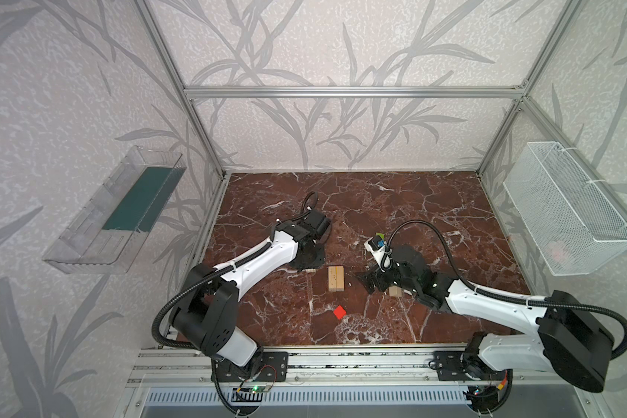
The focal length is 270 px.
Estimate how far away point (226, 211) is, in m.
1.107
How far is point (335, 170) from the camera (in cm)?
127.8
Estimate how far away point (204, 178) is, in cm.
115.5
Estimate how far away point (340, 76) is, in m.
0.949
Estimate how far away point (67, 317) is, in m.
0.579
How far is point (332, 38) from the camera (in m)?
0.853
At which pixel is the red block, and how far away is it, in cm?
(339, 312), 84.9 cm
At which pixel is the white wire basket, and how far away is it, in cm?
(583, 238), 61.9 cm
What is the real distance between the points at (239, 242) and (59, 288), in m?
0.490
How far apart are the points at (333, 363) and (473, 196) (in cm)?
84.3
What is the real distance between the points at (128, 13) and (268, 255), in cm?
77.6
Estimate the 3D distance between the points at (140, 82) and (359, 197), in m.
0.824
